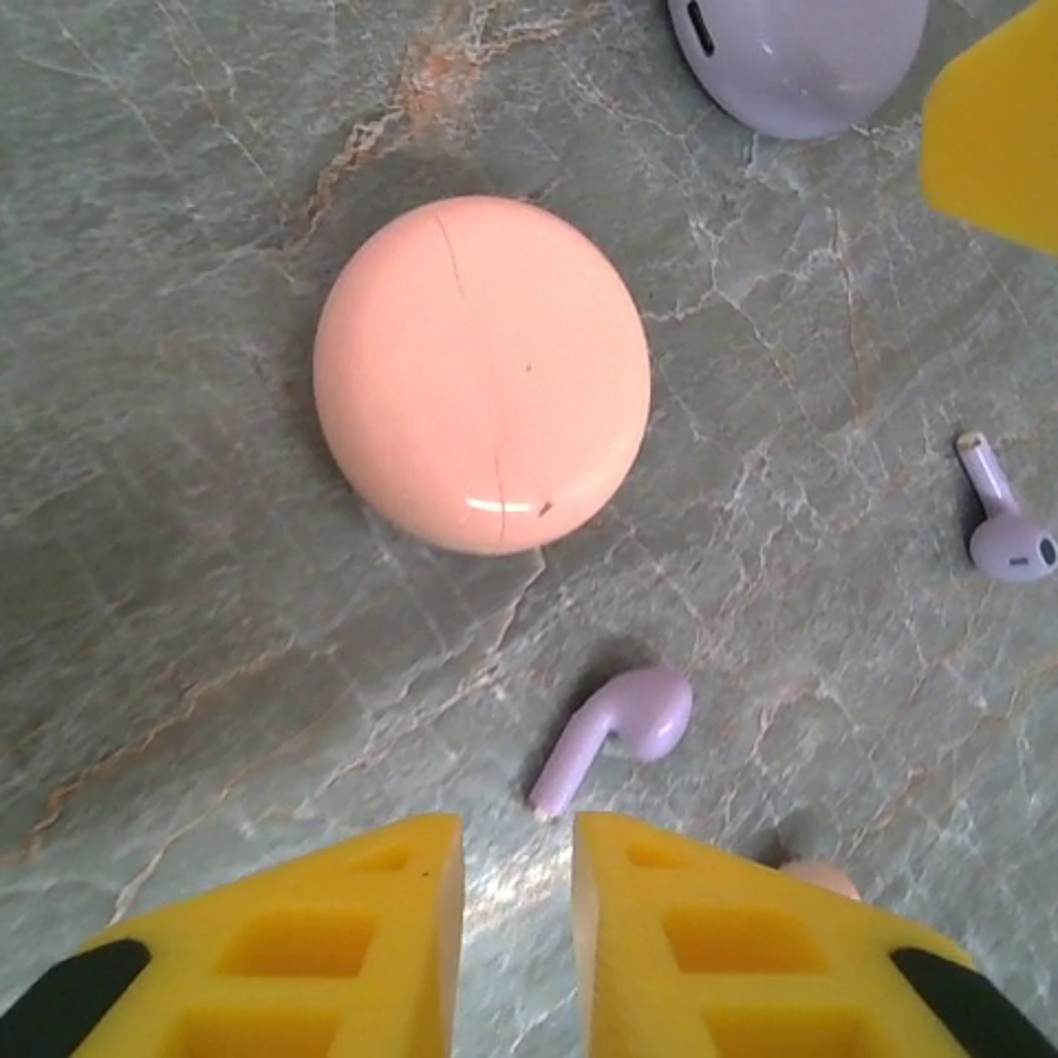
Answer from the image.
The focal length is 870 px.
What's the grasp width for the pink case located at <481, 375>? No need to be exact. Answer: I'd put it at 5cm.
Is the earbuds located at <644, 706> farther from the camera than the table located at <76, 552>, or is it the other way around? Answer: The farther one is the earbuds.
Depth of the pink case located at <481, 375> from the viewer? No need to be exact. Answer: 11cm or so.
